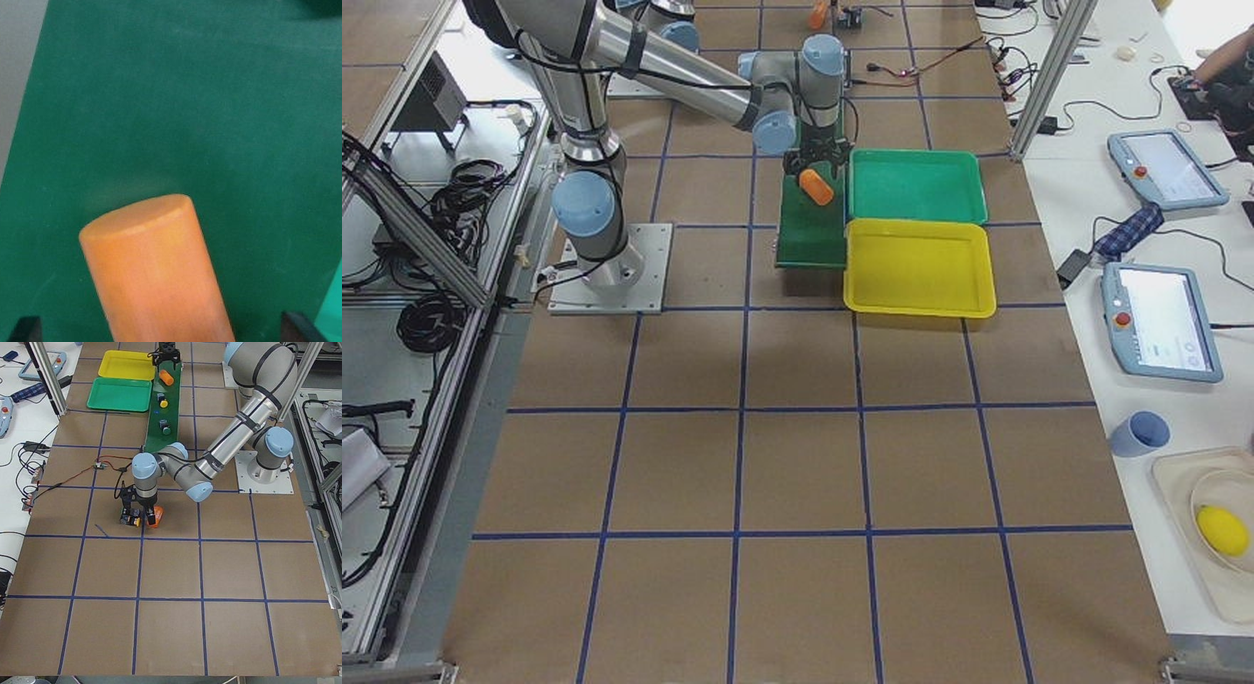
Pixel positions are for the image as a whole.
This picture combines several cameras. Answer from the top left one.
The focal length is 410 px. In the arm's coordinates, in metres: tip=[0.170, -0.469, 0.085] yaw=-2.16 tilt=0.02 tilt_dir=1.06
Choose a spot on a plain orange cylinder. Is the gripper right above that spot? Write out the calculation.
Plain orange cylinder: at (158, 292)
Going straight down, the gripper lands at: (158, 324)
Error right in the picture ≈ 0.000 m
Error up in the picture ≈ 0.018 m
Picture right, in the arm's axes = (cos(yaw), sin(yaw)) = (cos(-2.16), sin(-2.16)) = (-0.556, -0.831)
Picture up, in the arm's axes = (-sin(yaw), cos(yaw)) = (0.831, -0.556)
Move = error right × picture right + error up × picture up = 0.000 × (-0.556, -0.831) + 0.018 × (0.831, -0.556) = (0.015, -0.010) m
Goal = tip + move = (0.170, -0.469) + (0.015, -0.010) = (0.185, -0.479) m
Distance to move = √(0.015² + (-0.010)²) = 0.018 m
Lined up (within 0.02 m)? 0.018 < 0.02, so yes
